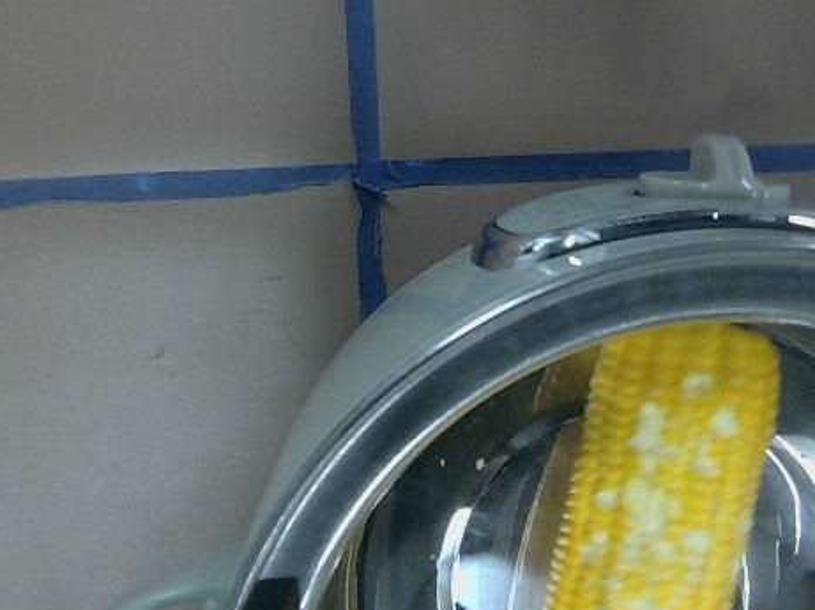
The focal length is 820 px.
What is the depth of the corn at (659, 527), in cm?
22.4
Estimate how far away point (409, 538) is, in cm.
25.6
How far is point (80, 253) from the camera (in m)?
0.290
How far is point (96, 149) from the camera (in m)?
0.286
